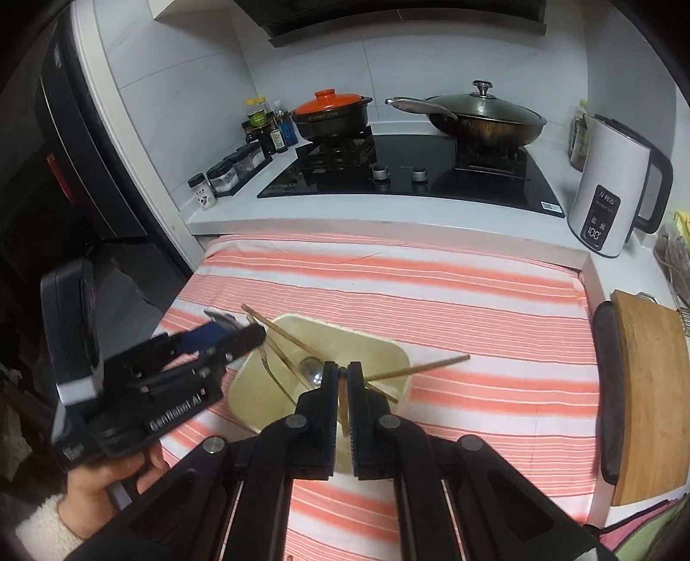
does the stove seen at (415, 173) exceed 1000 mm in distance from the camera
no
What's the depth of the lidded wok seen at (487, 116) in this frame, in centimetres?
It's 38 cm away.
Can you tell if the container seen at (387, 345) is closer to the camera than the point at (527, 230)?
yes
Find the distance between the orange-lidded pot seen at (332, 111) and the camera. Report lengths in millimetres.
Its depth is about 549 mm.
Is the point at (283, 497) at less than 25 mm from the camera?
no
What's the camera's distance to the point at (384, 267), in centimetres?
That's 46 cm.
